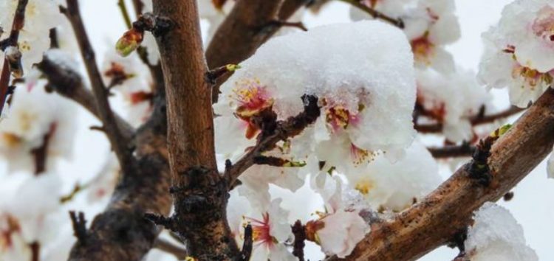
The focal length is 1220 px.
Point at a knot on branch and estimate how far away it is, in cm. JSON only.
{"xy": [483, 156], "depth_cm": 38.9}
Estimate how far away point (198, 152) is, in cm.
38.7
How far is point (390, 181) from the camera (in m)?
0.531
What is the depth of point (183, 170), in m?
0.388
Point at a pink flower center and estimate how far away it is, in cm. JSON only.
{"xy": [251, 104], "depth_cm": 39.1}
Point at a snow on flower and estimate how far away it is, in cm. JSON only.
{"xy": [337, 85], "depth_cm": 38.6}
